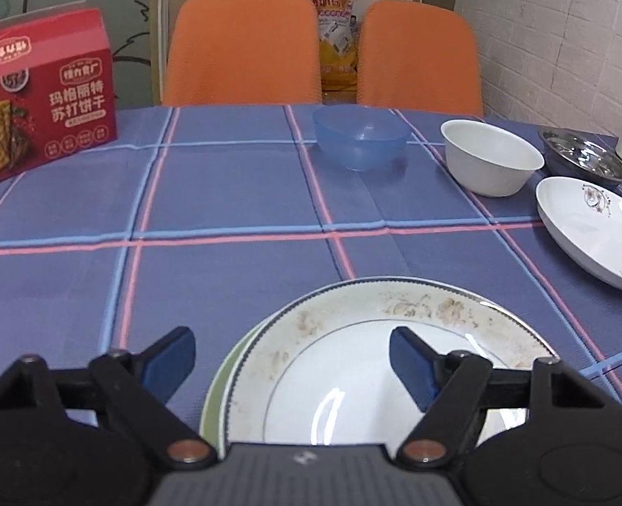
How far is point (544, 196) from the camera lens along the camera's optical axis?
33.8cm

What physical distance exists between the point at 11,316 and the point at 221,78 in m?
0.751

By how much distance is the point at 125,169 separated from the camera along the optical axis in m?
0.347

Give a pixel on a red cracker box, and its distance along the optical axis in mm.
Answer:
(15, 108), 292 mm

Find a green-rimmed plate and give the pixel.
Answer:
(216,395)

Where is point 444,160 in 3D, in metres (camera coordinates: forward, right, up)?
(0.423, 0.150, 0.103)

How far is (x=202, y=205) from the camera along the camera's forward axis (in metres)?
0.312

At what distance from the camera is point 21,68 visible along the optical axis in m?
0.278

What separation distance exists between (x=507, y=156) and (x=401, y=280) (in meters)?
0.279

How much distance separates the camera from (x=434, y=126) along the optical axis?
50.6cm

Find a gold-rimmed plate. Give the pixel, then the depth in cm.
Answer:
(334,325), 19.9 cm

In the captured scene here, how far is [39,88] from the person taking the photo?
301mm

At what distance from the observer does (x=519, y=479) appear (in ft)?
0.164

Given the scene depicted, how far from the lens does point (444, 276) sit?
0.893 ft

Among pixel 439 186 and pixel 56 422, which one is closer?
pixel 56 422

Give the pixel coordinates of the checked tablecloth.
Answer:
(188, 212)

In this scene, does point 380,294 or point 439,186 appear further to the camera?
point 439,186

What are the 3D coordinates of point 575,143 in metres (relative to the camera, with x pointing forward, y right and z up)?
(0.439, 0.354, 0.143)

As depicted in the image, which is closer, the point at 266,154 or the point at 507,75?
the point at 266,154

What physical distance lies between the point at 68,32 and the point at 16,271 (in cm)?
24.9

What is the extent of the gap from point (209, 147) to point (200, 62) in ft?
1.743
